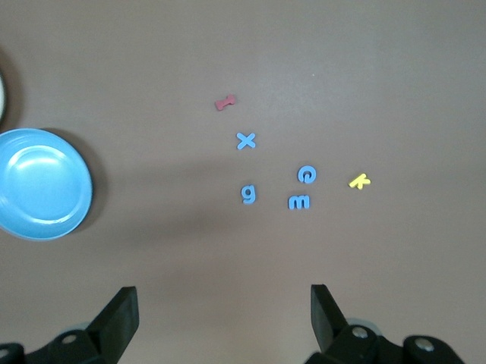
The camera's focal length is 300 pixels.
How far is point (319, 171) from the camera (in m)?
0.525
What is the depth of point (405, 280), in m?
0.569
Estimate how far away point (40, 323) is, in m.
0.584
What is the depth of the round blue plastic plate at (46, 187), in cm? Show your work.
True size ≈ 19.3 cm
Opposite edges: (46, 131), (46, 240)
Size in the image = 240 - 131 = 109 px
Depth = focal length · true size / size in the image = 300 · 19.3 / 109 = 53.1 cm
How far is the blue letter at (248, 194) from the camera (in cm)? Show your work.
True size ≈ 3.3 cm
Opposite edges: (247, 186), (250, 204)
Size in the image = √((250 - 247)² + (204 - 186)²) = 18 px
Depth = focal length · true size / size in the image = 300 · 3.3 / 18 = 55.0 cm
